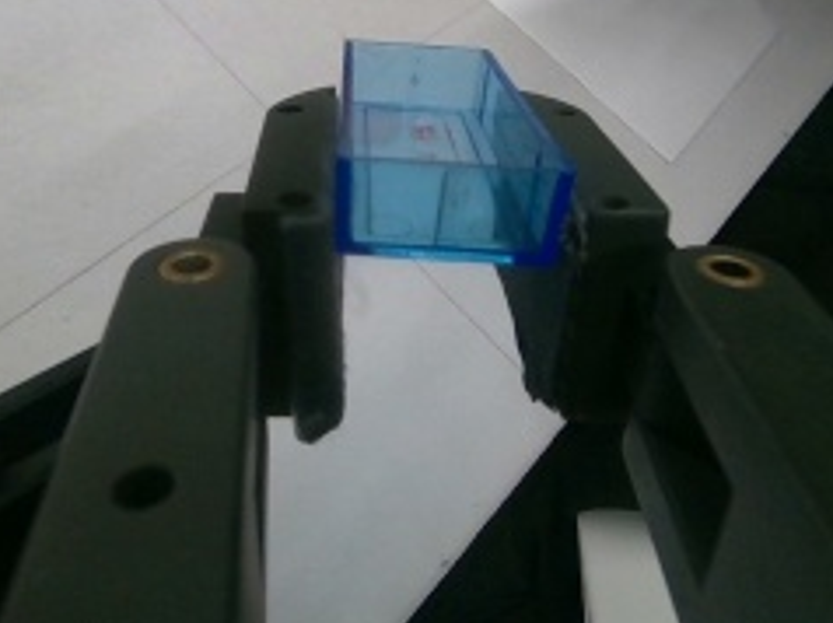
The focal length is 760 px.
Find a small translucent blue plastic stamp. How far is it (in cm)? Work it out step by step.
Position in the image: (453, 166)
Endpoints: (341, 145), (568, 162)
Size in pixels = √((568 − 341)² + (162 − 145)²) = 228 px
Actual size ≈ 2.8 cm
Depth = focal length × actual size / size in pixels = 760 × 2.8 / 228 = 9.3 cm
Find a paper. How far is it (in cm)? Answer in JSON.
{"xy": [631, 8], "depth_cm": 28.3}
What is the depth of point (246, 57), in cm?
22.1
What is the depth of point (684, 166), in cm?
25.4
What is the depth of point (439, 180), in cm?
9.2
